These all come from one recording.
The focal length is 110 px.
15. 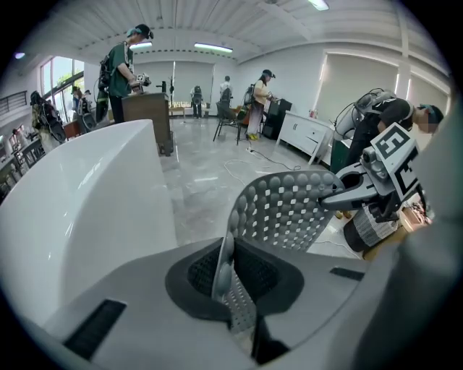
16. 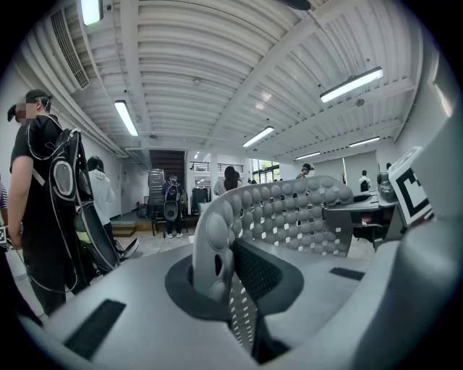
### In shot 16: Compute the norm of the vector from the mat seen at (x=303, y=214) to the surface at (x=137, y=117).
Roughly 317.1 centimeters.

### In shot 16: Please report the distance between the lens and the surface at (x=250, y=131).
Roughly 307.2 centimeters.

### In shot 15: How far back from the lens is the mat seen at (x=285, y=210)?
Roughly 17.2 centimeters.

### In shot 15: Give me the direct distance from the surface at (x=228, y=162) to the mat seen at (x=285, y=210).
Roughly 122.5 centimeters.

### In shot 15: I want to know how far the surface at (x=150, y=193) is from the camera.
Roughly 29.9 centimeters.

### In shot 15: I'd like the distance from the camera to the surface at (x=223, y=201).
Roughly 84.3 centimeters.

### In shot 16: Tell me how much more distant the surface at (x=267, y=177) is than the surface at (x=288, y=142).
Roughly 118.4 centimeters.

